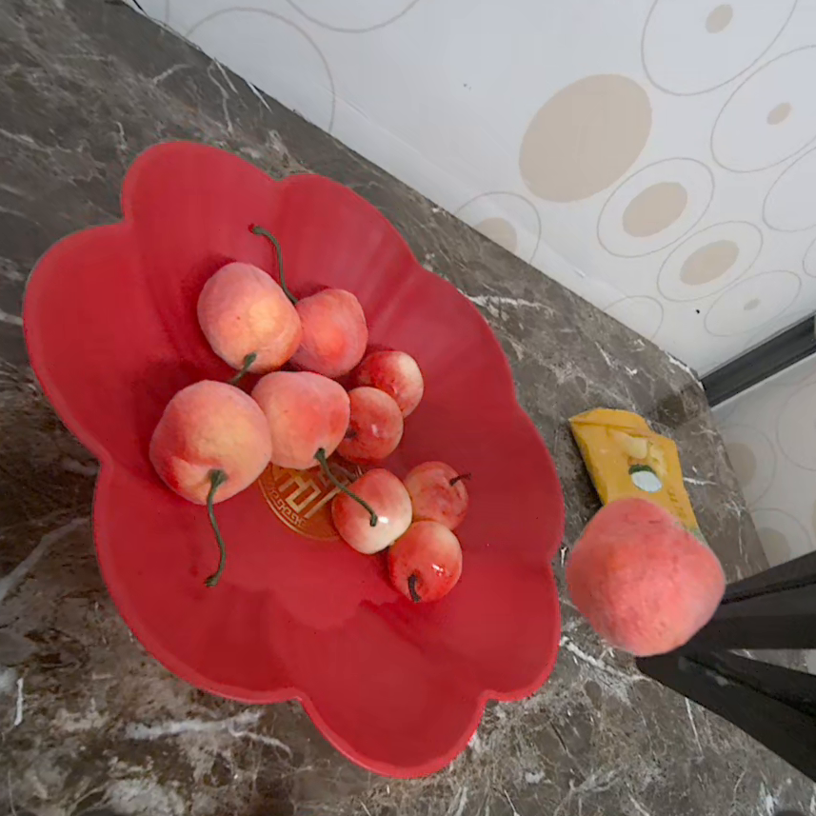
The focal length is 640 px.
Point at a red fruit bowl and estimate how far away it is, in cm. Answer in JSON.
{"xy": [396, 671], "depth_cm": 26.4}
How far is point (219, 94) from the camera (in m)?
0.364
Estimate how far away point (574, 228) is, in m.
0.576
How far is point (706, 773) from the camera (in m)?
0.451
